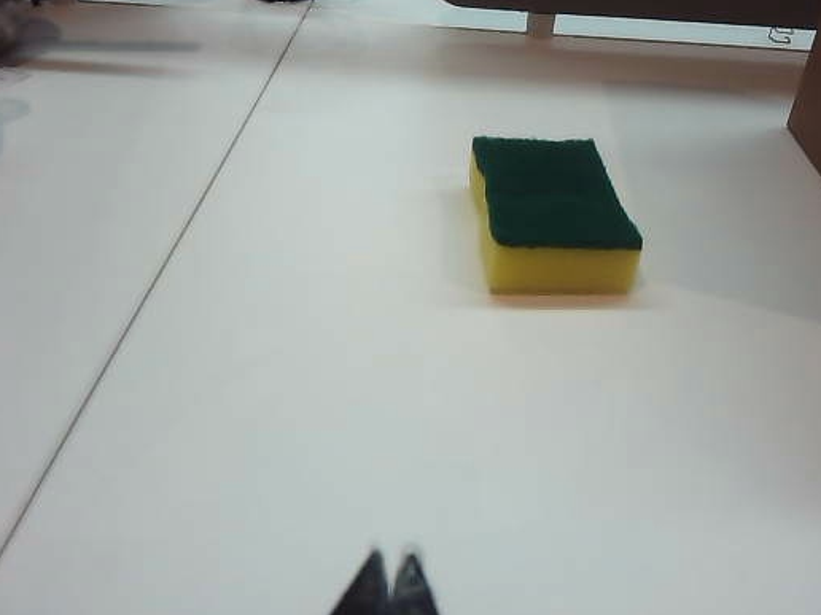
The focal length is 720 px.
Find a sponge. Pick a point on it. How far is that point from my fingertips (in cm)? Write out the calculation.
Where the fingertips would meet: at (391, 581), depth ≈ 9.5 cm
Sponge: at (560, 234), depth ≈ 32.9 cm
Ahead = object depth − fingertip depth = 32.9 − 9.5 = 23.4 cm
Right of the fingertips ≈ 5.4 cm
Down from the fingertips ≈ -6.5 cm
Straight-line distance = √(ahead² + right² + down²) = √(23.4² + 5.4² + (-6.5)²) = 24.9 cm
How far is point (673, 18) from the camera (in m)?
0.60
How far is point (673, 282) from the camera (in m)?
0.35
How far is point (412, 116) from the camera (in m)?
0.48
